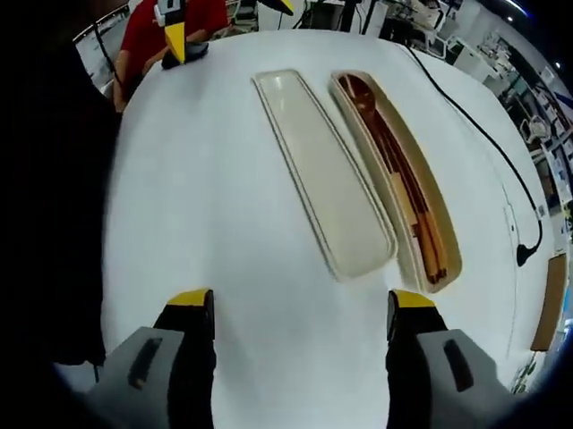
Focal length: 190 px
> Estimate the distance between the camera and the surface at (402, 229).
13.2 centimetres from the camera.
> Estimate the distance between the camera and the surface at (286, 220).
13.9 centimetres from the camera.
> Estimate the distance between the camera and the surface at (444, 243).
12.2 centimetres from the camera.
> Estimate the distance between the camera and the surface at (419, 266).
12.3 centimetres from the camera.
> Estimate the distance between the camera and the surface at (275, 181).
14.9 centimetres from the camera.
> Estimate the distance between the camera and the surface at (197, 142).
16.0 centimetres from the camera.
> How far from the camera would you say the surface at (174, 137) is?
Close to 16.3 centimetres.
> Not the pixel distance, the real one: how far is the surface at (174, 137) from the surface at (402, 229)?
Around 23.6 centimetres, point to point.
